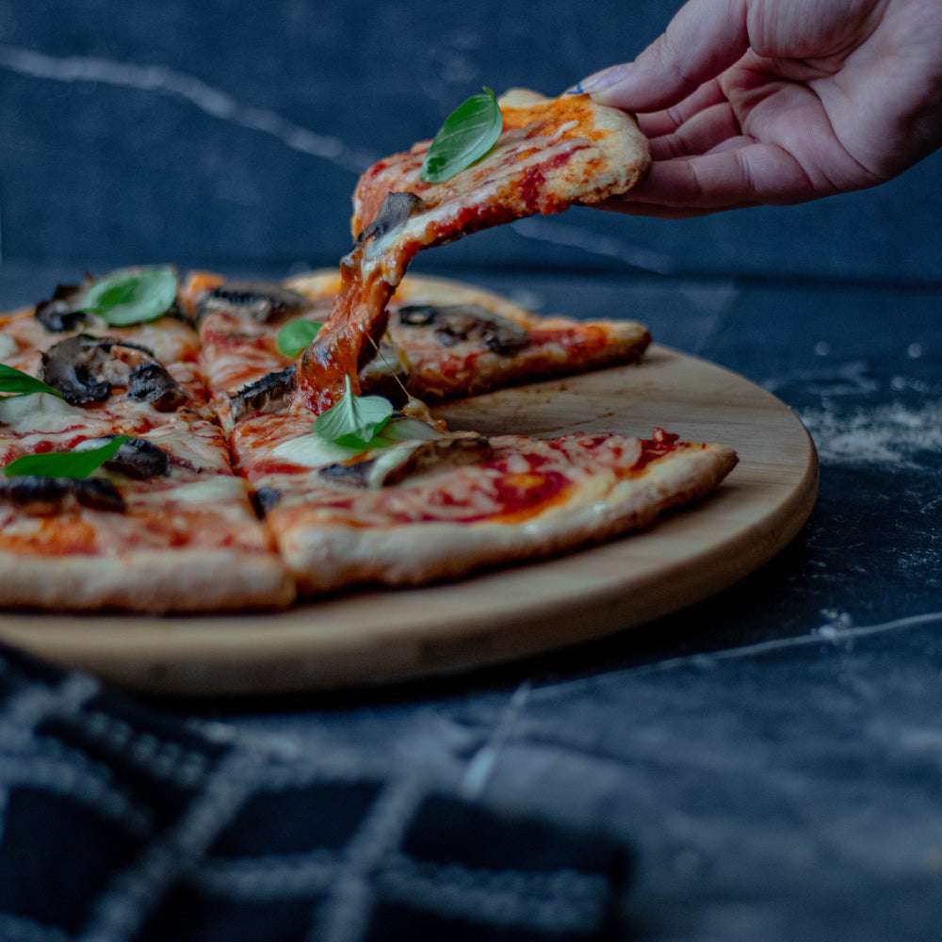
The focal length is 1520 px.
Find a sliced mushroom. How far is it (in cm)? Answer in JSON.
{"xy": [409, 462], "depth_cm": 47.4}
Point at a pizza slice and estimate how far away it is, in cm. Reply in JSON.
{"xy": [464, 499], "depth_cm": 46.4}
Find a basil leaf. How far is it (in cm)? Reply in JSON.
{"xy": [463, 138], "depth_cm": 56.6}
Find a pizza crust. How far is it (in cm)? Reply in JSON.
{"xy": [497, 539], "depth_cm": 44.4}
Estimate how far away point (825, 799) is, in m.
0.385
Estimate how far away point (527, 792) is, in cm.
38.8
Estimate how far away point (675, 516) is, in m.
0.478
